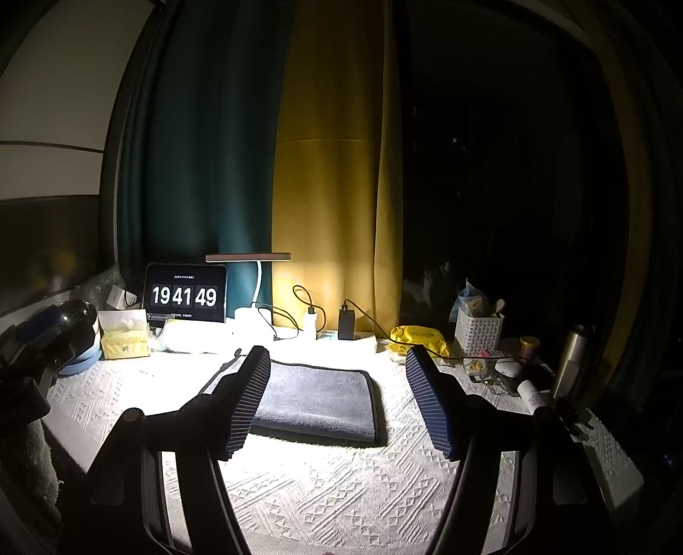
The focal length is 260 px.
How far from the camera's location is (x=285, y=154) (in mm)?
563

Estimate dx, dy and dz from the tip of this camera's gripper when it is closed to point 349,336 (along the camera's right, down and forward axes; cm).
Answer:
(2.5, 10.0, 48.7)

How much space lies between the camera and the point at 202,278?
64.0 cm

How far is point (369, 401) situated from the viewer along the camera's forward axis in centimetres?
41.7

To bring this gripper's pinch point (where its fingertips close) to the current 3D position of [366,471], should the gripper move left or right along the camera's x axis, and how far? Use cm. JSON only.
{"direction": "right", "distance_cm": 3.6}

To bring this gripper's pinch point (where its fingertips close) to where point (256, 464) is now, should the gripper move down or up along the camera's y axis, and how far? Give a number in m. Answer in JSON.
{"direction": "down", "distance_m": 0.209}

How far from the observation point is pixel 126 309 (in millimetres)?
523

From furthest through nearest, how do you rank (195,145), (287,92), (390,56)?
(195,145) > (287,92) > (390,56)

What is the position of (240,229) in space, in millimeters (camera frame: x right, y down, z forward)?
(-247, -125, 627)

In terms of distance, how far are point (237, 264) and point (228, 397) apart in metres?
0.631

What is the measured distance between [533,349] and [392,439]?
0.425m

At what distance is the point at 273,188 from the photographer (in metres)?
0.600

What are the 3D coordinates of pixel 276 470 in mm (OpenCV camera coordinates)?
(-80, 248, 266)

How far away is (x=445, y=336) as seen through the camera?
66.2 cm

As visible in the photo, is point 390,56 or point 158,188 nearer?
point 390,56

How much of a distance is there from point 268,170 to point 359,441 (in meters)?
0.617

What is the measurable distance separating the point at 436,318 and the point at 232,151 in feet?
2.245

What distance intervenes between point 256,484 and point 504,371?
511 millimetres

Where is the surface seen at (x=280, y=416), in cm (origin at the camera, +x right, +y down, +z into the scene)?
(-8.6, 20.5, 34.6)

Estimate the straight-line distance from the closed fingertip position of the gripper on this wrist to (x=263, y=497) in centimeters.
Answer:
25.6

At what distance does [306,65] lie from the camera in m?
0.484

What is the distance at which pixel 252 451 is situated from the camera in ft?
0.958

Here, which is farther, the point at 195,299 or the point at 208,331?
the point at 195,299

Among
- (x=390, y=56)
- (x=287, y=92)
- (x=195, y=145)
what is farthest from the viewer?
(x=195, y=145)

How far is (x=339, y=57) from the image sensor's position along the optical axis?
0.467 m

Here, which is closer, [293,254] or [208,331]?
[208,331]

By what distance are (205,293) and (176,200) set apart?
0.942ft
